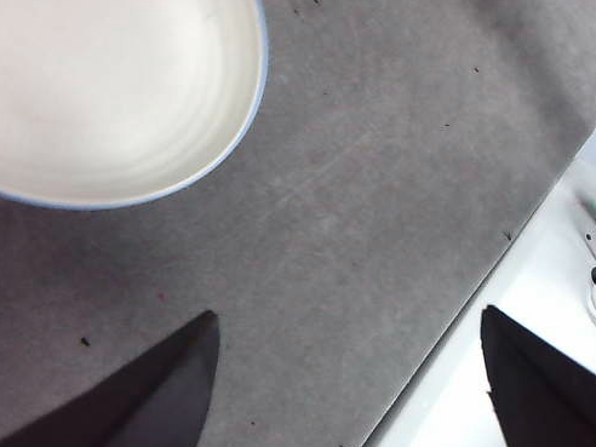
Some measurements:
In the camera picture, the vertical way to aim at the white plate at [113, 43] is up.
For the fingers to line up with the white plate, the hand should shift 11.9 cm left.
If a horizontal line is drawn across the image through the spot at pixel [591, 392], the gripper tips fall above it.
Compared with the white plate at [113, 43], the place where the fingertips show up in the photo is lower.
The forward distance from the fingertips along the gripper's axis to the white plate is 17.7 cm.
